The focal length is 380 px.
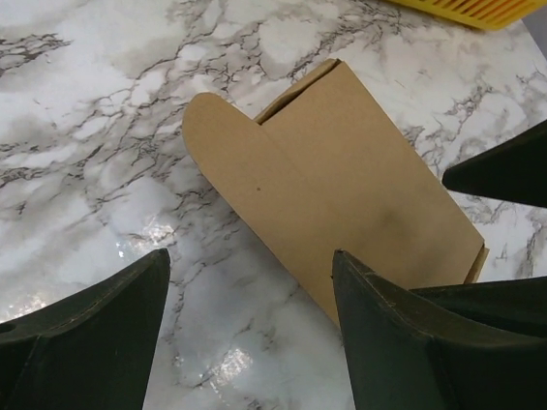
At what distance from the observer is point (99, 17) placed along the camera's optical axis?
257 millimetres

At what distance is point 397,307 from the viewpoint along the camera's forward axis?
0.089 m

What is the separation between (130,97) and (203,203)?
8.7 cm

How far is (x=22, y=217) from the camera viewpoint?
206mm

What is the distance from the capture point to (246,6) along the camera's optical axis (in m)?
0.317

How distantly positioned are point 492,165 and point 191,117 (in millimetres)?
164

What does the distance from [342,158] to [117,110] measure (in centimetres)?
14.9

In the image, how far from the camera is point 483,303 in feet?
0.443

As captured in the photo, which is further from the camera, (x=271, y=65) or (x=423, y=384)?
(x=271, y=65)

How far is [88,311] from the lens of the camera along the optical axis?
85mm

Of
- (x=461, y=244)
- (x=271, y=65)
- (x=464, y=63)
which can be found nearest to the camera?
(x=461, y=244)

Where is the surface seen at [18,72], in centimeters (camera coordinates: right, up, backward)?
(-15.4, 8.1, -22.5)

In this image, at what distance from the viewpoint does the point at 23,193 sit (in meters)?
0.209

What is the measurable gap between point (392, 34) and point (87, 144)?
316 mm

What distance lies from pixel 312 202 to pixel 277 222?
0.027m

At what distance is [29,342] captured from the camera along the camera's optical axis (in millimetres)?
62

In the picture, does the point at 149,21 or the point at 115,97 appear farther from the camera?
the point at 149,21

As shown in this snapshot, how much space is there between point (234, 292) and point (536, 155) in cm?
18.4

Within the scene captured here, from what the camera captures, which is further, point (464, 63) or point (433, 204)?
point (464, 63)

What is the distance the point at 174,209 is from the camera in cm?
24.4

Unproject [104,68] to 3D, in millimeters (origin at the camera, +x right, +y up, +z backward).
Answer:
(-113, 91, -249)

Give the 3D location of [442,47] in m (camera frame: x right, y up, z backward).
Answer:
(0.187, 0.174, -0.422)

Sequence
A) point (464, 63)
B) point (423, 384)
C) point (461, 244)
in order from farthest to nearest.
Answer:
1. point (464, 63)
2. point (461, 244)
3. point (423, 384)
